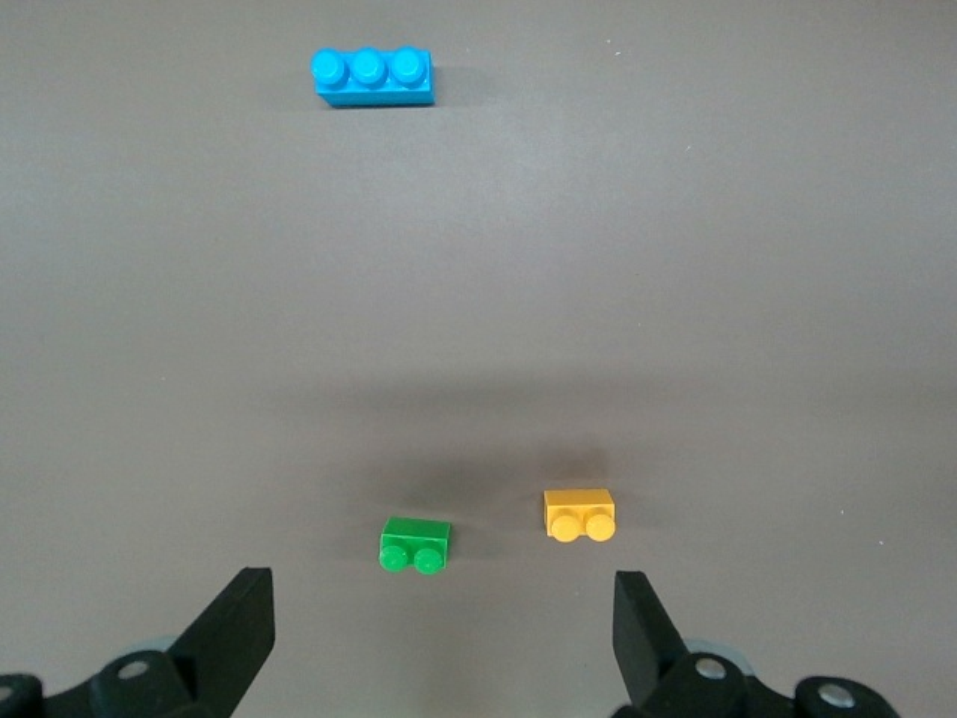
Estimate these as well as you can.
Relative move from jaws to the block at x=364, y=78? (Unit: inches)
=> Left by 3.3 in / up by 10.4 in / forward by 12.5 in
Which way should I jog the tool to line it up with the green brick, left or right?
=> Left
How far must you still advance to be level with the green brick? (Unit: inches)
=> Approximately 14.3 in
